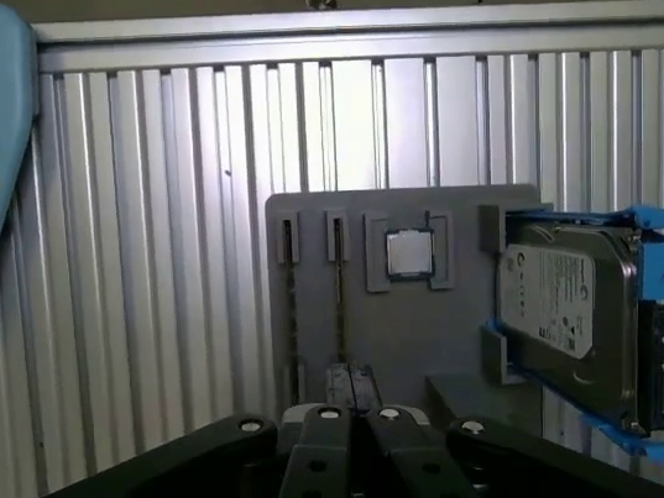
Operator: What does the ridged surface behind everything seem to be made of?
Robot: It seems to be made of shiny, silvery metal.
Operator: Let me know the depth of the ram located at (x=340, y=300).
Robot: 0.366 m.
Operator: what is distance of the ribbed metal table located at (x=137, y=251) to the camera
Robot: 0.365 m.
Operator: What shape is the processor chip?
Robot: The processor chip is roughly square.
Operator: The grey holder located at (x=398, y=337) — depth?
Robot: 0.374 m.
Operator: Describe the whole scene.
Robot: A dark gripper reaches in from the bottom toward a grey board lying on a ridged silver surface. The board has two long narrow slots, a small chip held between brackets, and a hard drive in a blue frame on the right. Part of a light blue object shows at the upper left edge.
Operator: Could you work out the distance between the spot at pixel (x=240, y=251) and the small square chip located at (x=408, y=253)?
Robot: 0.126 m.
